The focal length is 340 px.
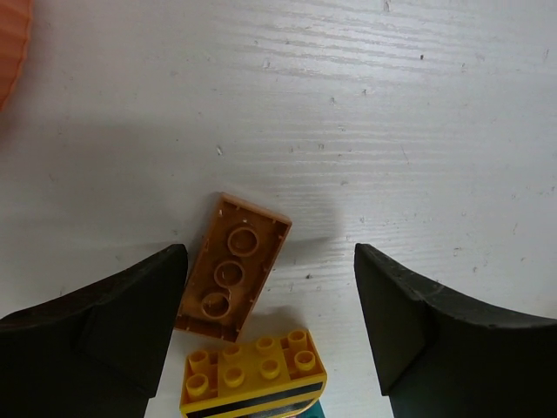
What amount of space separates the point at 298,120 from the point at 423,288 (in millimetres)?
85

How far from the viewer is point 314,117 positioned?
0.144 meters

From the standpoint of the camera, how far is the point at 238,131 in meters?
0.141

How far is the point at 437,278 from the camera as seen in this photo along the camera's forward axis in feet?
0.592

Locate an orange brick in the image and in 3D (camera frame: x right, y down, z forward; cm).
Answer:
(232, 266), at (-2.1, 2.3, 15.0)

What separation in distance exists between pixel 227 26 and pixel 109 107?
5.5 cm

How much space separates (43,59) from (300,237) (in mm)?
122

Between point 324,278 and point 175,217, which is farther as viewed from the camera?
point 324,278

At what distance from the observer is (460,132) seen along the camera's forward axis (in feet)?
0.519

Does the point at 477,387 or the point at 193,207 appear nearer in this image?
the point at 477,387

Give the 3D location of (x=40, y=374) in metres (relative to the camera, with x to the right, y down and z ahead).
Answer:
(-0.044, 0.029, 0.062)

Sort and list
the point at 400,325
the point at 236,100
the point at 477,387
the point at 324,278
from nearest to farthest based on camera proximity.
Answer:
the point at 477,387, the point at 400,325, the point at 236,100, the point at 324,278

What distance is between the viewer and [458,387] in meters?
0.066

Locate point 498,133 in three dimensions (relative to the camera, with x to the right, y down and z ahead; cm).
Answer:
(10.4, -3.8, 16.2)

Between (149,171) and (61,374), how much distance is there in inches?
3.45

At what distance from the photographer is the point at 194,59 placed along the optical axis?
0.426 ft

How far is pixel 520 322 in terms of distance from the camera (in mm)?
62

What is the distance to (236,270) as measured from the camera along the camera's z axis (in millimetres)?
151
